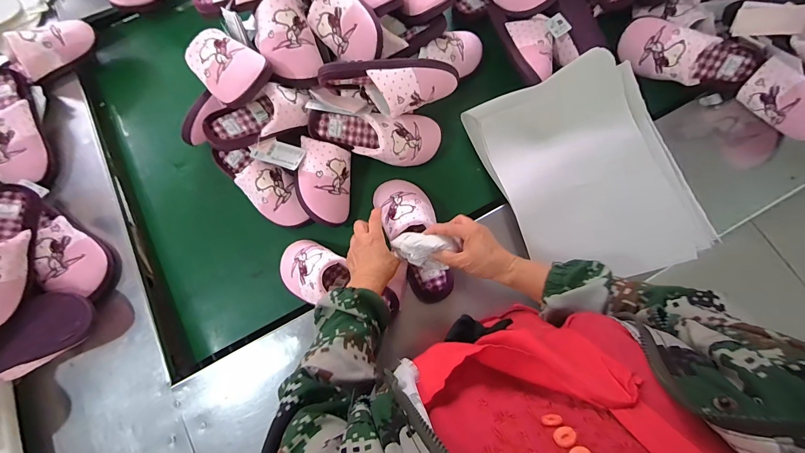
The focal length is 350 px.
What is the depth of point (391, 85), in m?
0.56
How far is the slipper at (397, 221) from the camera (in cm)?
60.5
